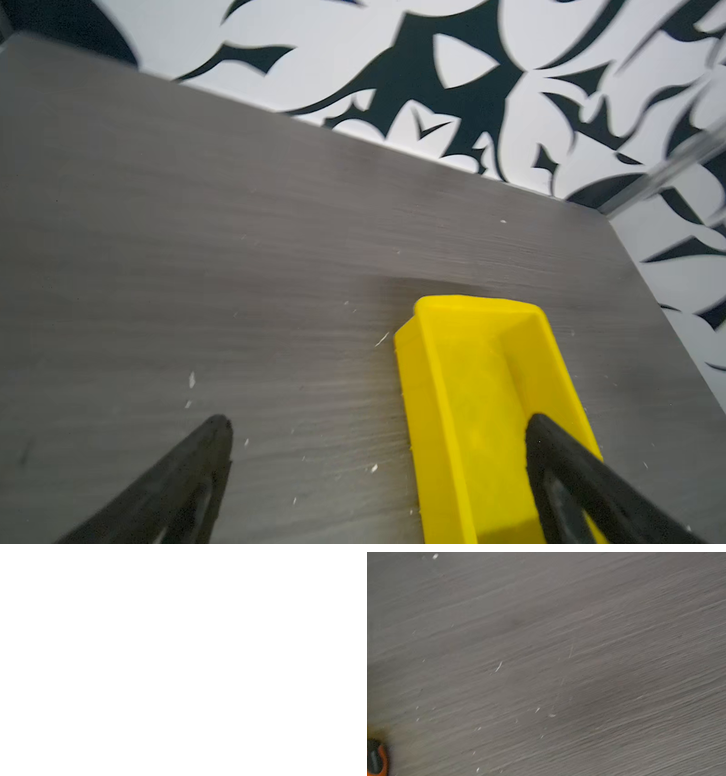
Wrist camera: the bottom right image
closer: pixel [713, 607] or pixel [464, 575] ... pixel [713, 607]
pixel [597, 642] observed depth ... 271 mm
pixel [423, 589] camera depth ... 371 mm
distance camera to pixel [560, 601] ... 306 mm
